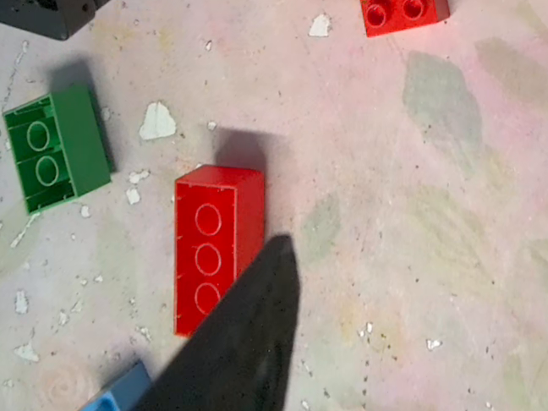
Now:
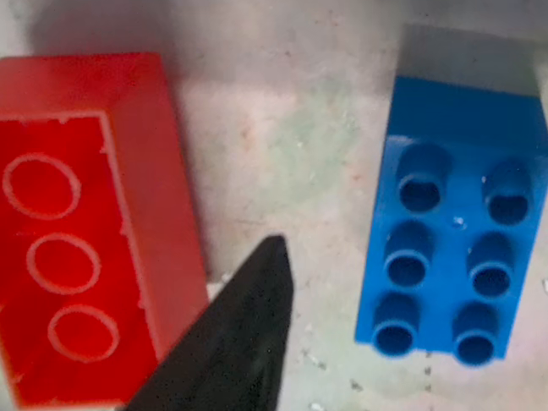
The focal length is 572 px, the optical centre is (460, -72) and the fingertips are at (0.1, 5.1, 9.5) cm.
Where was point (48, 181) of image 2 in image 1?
[211, 216]
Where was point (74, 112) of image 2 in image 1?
[226, 185]
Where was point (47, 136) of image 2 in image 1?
[214, 195]
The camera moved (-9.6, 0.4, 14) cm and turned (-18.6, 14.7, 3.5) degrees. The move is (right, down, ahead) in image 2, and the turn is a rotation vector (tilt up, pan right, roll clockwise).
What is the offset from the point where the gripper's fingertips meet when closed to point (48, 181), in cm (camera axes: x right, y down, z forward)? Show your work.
In image 1: (211, 216)
Lens distortion: small, but non-square pixels can throw off triangulation
Depth by eye ≈ 10.3 cm
Right of the camera ≈ -7.5 cm
Down from the camera ≈ 4.2 cm
From the fingertips = (right, down, depth) − fingertips = (-7.5, 4.2, 10.3) − (0.1, 5.1, 9.5) = (-7.6, -0.9, 0.8) cm
Would closing now pinch that exact spot? no
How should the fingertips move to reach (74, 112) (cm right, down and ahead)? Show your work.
In image 1: (226, 185)
Lens distortion: small, but non-square pixels can throw off triangulation
Depth by eye ≈ 9.6 cm
Right of the camera ≈ -6.5 cm
Down from the camera ≈ 2.9 cm
From the fingertips = (right, down, depth) − fingertips = (-6.5, 2.9, 9.6) − (0.1, 5.1, 9.5) = (-6.6, -2.2, 0.1) cm
Would closing now pinch that exact spot? no
